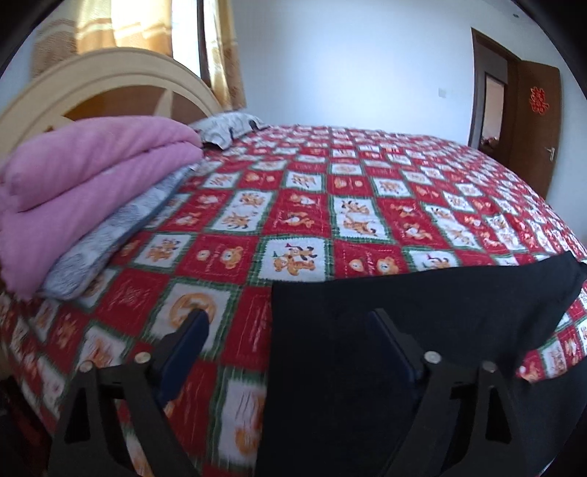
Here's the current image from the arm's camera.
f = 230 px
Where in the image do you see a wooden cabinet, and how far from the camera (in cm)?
The camera can't see the wooden cabinet from here.
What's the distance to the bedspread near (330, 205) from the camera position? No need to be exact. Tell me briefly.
In this image, the depth of the bedspread near (330, 205) is roughly 38cm.
